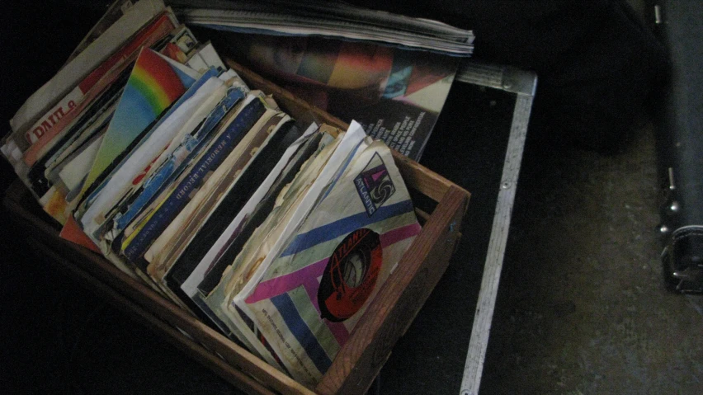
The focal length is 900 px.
| farther from camera (the surface at (258,61) vs the surface at (349,282)) | the surface at (258,61) |
| the vinyl record at (350,275) camera range | 803 mm |
| distance camera to the surface at (261,174) | 794 mm |
